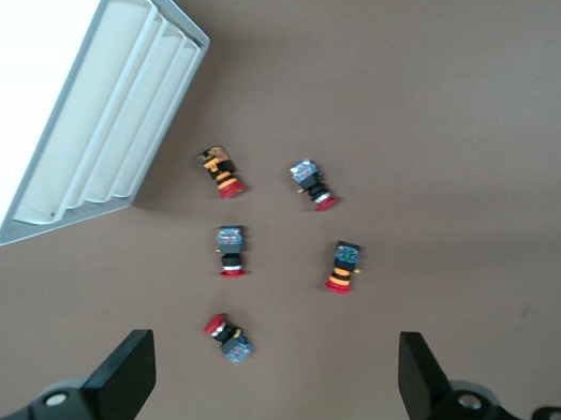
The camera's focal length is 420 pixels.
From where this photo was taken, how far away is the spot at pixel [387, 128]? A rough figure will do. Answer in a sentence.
It's roughly 62 cm from the lens.
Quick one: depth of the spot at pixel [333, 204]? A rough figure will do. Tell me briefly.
Roughly 65 cm.
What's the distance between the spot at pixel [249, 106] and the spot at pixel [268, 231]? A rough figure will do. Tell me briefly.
Around 20 cm, point to point.
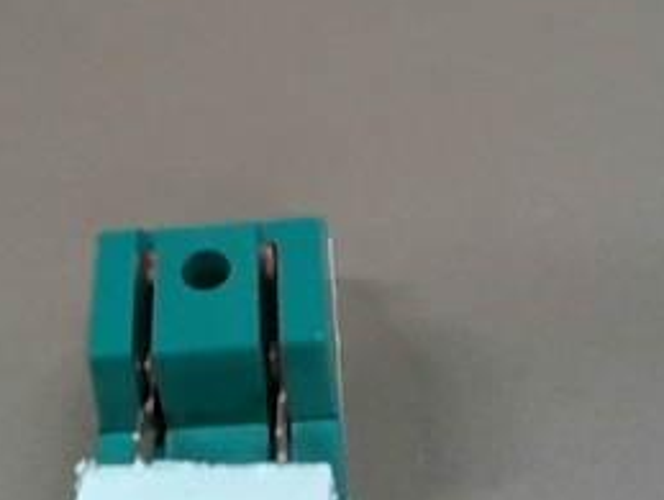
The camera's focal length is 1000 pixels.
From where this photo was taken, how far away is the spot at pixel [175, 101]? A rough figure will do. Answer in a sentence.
It's roughly 27 cm from the lens.
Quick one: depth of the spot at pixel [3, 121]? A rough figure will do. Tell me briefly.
Roughly 27 cm.
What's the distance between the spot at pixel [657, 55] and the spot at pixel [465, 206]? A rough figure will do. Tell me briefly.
Around 8 cm, point to point.
